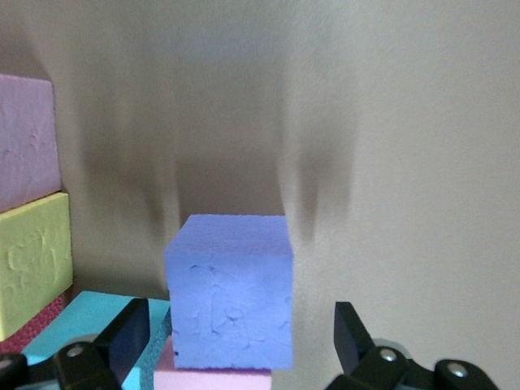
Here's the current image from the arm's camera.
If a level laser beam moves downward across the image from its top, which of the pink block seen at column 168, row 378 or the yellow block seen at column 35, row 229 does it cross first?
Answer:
the yellow block
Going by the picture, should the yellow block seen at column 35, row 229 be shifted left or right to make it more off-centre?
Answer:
left
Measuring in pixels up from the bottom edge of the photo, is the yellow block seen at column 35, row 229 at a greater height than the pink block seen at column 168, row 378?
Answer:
yes
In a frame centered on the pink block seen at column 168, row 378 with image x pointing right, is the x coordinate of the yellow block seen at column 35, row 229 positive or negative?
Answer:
negative
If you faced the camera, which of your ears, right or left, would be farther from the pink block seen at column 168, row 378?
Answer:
left
